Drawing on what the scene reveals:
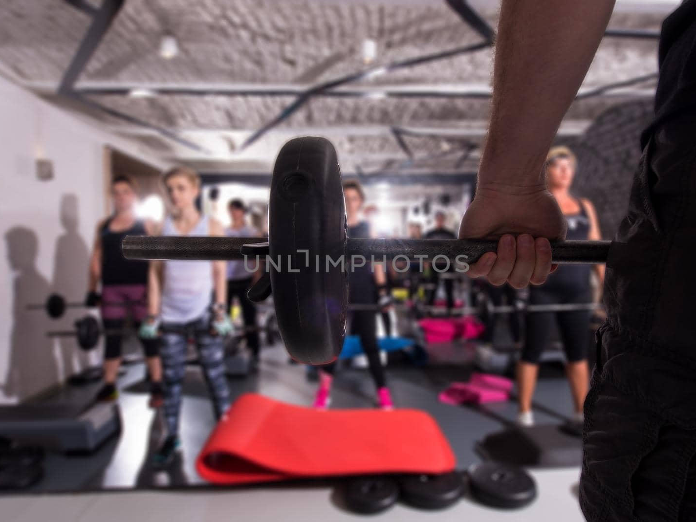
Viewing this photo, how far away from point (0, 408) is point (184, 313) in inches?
57.4

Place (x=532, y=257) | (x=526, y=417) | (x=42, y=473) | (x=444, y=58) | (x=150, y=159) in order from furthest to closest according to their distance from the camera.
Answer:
(x=150, y=159) > (x=444, y=58) > (x=526, y=417) > (x=42, y=473) > (x=532, y=257)

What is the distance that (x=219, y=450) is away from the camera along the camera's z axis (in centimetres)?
172

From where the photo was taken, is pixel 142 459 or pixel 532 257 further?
pixel 142 459

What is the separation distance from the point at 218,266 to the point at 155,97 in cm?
260

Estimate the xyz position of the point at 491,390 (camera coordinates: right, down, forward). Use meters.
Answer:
(1.10, 0.99, 2.88)

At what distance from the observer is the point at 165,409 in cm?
210

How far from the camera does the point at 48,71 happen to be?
302 centimetres

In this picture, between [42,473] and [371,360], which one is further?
[371,360]

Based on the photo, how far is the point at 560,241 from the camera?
1.99 ft

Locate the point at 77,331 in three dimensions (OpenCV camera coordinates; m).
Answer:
(-1.88, 0.49, 2.67)

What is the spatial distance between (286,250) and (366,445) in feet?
5.42

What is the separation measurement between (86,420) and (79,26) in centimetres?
245

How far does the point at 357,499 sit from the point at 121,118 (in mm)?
4370

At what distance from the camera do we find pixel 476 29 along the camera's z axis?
232cm

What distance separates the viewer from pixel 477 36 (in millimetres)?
2657

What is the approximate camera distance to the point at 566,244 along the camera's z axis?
594 millimetres

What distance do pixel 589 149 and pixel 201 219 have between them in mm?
4849

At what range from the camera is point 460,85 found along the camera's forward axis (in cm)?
351

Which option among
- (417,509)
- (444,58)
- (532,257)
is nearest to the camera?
(532,257)

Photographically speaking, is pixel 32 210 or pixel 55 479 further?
pixel 32 210

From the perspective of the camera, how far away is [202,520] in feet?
5.02

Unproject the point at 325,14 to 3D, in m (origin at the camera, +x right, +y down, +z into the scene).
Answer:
(-0.14, -1.55, 2.39)
